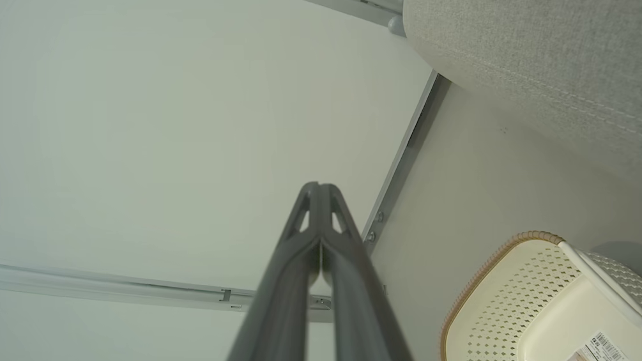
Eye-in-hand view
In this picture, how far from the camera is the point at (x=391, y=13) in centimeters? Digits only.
74.2
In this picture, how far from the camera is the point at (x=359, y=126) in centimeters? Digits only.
87.8
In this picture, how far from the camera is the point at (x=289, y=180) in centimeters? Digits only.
93.4
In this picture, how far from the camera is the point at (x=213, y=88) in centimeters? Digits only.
77.3
